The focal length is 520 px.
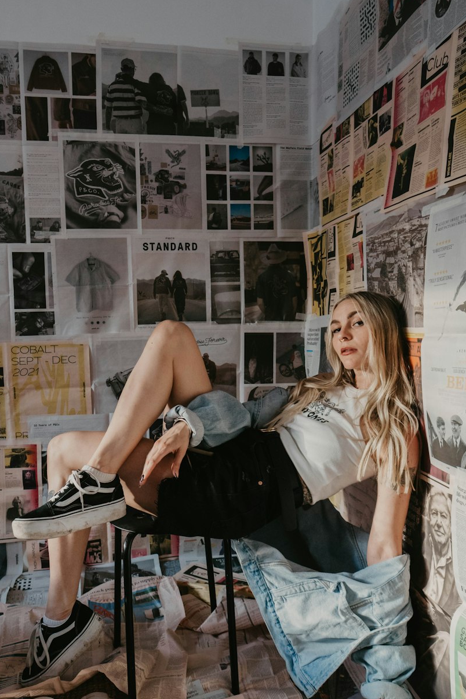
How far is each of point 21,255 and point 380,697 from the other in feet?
5.02

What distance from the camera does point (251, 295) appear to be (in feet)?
6.02

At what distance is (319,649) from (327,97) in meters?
1.55

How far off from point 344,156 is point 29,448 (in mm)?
1358

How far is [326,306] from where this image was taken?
5.64 feet

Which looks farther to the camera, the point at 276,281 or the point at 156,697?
the point at 276,281

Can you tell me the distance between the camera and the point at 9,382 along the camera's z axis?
5.56 feet

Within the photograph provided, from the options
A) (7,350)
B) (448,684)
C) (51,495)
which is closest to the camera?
(448,684)

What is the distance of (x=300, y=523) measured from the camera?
145 cm

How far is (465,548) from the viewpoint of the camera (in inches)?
39.1

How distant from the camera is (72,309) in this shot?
5.64 feet

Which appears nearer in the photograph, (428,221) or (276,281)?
(428,221)

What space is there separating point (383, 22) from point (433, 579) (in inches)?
51.2

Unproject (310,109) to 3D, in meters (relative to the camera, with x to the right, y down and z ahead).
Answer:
(0.27, -0.83, 1.83)

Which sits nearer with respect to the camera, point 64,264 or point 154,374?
point 154,374

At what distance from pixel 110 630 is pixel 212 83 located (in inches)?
67.2

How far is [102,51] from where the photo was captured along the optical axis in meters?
1.69

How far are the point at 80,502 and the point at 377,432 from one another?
0.67m

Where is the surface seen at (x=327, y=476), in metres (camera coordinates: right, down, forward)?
(0.22, 0.30, 1.25)

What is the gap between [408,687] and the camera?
1.17 metres

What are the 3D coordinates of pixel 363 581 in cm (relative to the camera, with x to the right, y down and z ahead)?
(28, 50, 115)

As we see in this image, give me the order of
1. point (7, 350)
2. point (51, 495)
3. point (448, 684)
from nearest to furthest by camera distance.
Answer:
1. point (448, 684)
2. point (51, 495)
3. point (7, 350)

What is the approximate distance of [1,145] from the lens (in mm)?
1649
